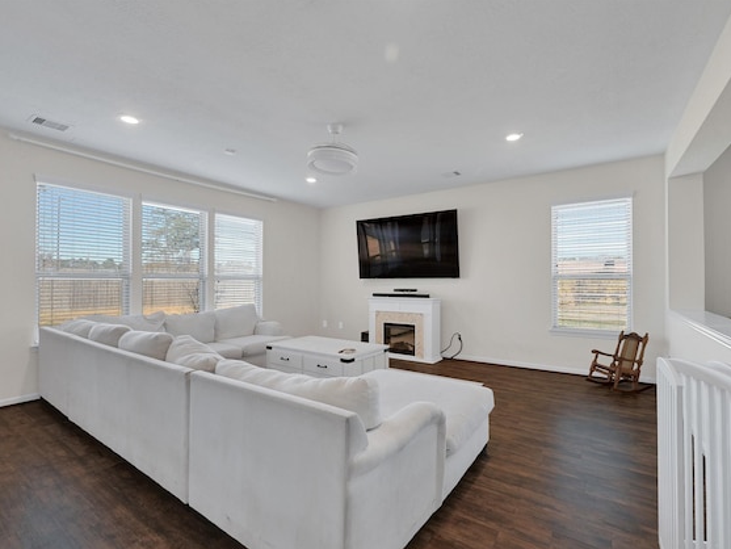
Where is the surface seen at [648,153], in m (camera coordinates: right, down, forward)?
(3.17, -1.35, 3.85)

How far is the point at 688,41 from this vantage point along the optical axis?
2004 millimetres

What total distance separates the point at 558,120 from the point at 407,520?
3.23 m

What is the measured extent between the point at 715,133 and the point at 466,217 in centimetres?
292

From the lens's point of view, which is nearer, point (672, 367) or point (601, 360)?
point (672, 367)

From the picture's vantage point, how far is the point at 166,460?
1.89 m

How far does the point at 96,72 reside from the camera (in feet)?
7.79

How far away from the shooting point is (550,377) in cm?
426

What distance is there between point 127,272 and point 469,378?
4291 mm

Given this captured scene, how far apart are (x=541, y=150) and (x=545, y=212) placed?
1107 mm

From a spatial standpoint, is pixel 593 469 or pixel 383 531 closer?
pixel 383 531

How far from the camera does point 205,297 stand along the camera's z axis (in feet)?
16.3

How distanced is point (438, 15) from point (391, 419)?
6.76 feet

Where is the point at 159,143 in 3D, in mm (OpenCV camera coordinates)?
(-2141, -1357, 3621)

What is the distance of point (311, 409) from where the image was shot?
1284mm

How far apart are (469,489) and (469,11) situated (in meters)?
2.63

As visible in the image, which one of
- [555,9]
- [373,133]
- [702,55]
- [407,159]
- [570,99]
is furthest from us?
[407,159]

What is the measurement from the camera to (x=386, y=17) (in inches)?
72.9

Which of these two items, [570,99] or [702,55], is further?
[570,99]

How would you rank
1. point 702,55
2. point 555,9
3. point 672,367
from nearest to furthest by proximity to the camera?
1. point 672,367
2. point 555,9
3. point 702,55

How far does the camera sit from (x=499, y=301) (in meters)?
4.95

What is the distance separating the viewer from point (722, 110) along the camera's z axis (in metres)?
2.18

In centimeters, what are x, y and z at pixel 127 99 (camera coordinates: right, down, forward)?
(-185, -137, 272)
